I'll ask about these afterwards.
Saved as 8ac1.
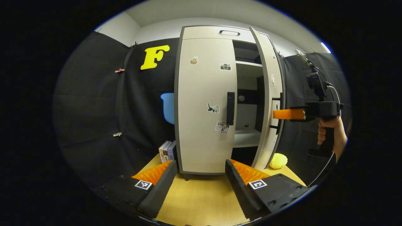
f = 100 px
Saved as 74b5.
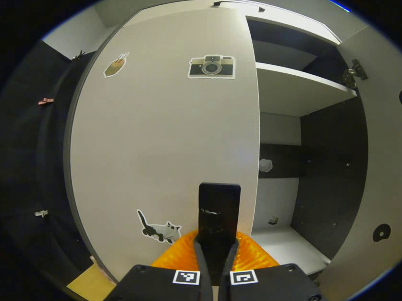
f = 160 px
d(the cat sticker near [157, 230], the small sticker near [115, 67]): 26.5 cm
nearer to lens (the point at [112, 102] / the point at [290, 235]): the point at [112, 102]
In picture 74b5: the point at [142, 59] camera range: 17.1 cm
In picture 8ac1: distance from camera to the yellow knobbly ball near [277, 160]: 47.5 cm
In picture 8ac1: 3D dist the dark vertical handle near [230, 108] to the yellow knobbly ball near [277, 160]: 59.6 cm
